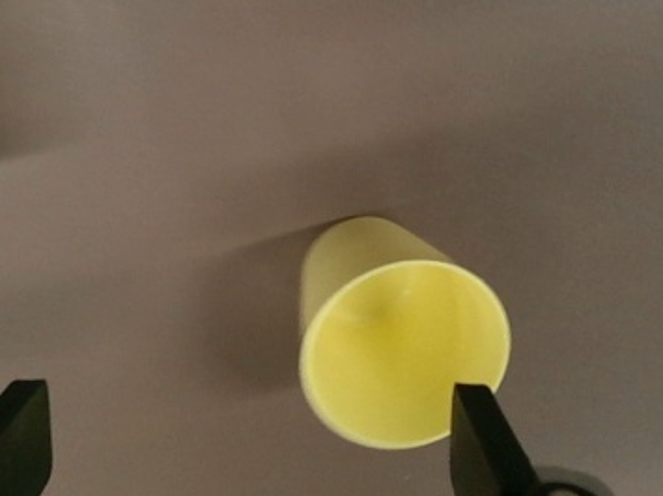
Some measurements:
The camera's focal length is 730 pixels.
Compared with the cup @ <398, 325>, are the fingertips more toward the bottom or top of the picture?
bottom

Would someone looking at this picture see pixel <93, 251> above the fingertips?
yes

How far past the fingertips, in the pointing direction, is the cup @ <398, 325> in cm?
15.9

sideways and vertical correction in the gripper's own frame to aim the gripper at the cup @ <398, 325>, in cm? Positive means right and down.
+5.6, +2.7

